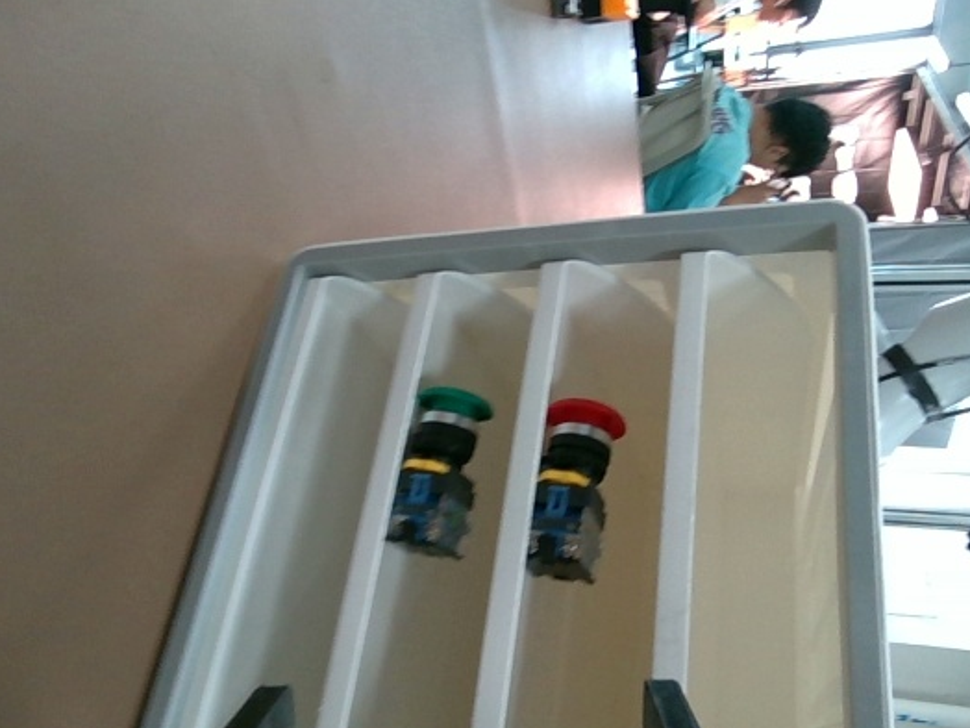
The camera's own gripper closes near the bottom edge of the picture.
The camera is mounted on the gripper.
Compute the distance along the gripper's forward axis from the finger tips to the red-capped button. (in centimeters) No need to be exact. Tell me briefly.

It's 14cm.

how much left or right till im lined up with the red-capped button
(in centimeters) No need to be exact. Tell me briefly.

Should be 3cm to the right.

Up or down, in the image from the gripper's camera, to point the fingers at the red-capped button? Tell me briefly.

Up, in its own frame.

